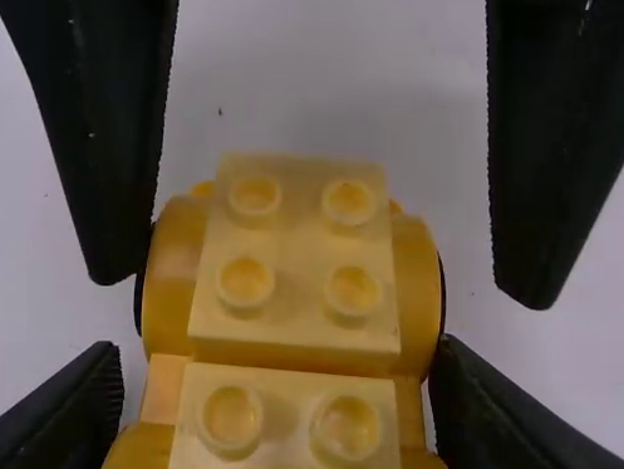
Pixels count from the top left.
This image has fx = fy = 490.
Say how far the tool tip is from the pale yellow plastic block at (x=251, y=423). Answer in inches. 1.1
